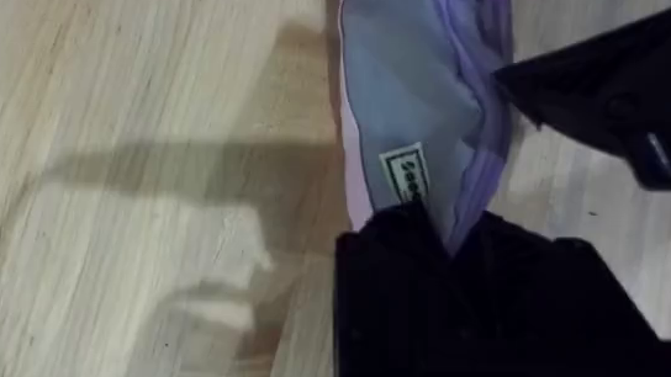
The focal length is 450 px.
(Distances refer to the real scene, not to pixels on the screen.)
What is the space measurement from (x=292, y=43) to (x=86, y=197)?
135mm

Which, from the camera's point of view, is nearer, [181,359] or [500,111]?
[500,111]

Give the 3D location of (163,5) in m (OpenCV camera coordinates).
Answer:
(-0.092, -0.098, 0.236)

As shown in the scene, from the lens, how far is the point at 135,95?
0.231 m

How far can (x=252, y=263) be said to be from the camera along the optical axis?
0.784 feet

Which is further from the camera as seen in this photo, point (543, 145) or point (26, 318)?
point (543, 145)

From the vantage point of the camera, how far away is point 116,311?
22.4 cm

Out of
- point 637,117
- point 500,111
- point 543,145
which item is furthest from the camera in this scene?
point 543,145

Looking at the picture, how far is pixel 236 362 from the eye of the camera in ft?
0.770

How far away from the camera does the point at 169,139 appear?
234mm

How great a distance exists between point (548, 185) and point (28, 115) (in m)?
0.291

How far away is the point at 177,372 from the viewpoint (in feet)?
0.750

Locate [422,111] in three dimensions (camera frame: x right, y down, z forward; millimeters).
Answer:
(35, -31, 183)

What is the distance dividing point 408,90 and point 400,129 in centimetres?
1.7

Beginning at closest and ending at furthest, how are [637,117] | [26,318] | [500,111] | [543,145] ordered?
[637,117], [500,111], [26,318], [543,145]

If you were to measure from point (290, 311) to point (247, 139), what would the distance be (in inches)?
3.75

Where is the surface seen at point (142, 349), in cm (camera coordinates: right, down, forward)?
(-9.7, 8.1, 22.6)

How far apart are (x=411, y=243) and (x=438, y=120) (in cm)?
5.3

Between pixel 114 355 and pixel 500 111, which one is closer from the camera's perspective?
pixel 500 111

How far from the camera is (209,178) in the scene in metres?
0.237

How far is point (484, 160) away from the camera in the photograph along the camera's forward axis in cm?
17.2

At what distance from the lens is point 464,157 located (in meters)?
0.174

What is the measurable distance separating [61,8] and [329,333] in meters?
0.221
